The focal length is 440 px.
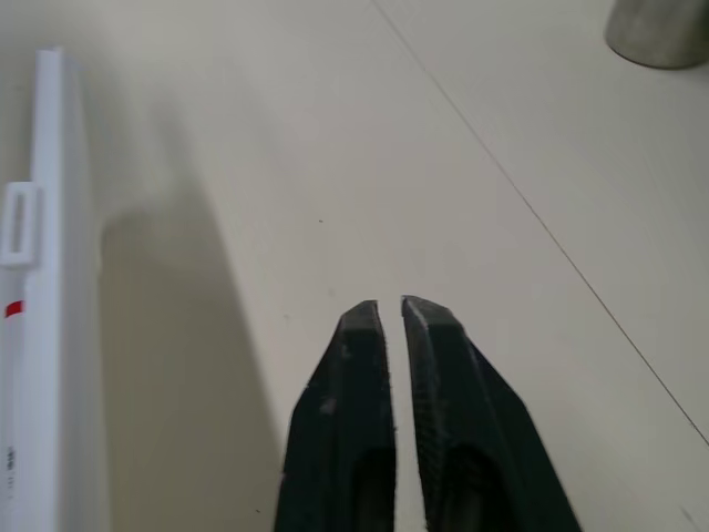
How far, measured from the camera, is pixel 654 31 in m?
0.285

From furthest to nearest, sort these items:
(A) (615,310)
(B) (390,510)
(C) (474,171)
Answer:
(C) (474,171) > (A) (615,310) > (B) (390,510)

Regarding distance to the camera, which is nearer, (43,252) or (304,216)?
(43,252)

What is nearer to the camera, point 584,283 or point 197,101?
point 584,283

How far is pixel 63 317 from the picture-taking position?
98mm

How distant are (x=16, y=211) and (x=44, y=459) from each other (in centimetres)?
6.6

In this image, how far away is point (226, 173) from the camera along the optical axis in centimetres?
25.3

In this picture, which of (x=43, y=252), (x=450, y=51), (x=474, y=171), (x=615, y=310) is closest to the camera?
(x=43, y=252)

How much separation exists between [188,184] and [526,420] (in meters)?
0.229

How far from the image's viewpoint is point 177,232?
229 mm

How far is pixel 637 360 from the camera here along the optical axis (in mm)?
189

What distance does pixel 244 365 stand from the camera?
0.617 ft

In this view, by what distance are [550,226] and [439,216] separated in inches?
2.32

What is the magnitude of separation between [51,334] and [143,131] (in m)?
0.220

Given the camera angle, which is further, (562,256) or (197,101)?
(197,101)

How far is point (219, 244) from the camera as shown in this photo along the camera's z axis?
22.4 centimetres

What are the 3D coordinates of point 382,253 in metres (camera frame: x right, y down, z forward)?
(0.017, -0.007, 0.220)

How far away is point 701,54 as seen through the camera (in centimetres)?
30.1

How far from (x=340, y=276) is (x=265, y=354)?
51mm

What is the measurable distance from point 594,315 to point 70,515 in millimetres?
207

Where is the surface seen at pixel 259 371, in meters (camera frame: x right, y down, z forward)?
(-0.038, 0.045, 0.186)

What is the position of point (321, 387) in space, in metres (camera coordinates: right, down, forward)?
(-0.004, 0.019, 0.070)

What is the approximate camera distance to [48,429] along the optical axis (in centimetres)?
7.9
